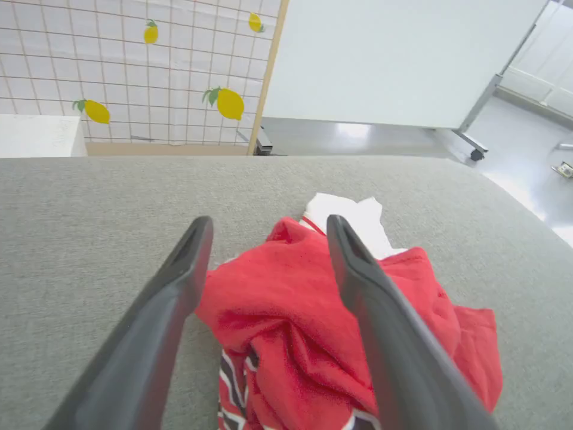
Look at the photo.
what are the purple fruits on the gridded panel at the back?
the fruits on that panel are actually yellow and look like lemons.
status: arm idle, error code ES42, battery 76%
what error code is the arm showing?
the error code is ES42.
What's the depth of the red cloth at (283,310) in this frame, in millimeters? Leave out the unit.
126
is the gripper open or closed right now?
it's open, with a clear gap between the two fingers.
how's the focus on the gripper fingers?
blurry, out of focus
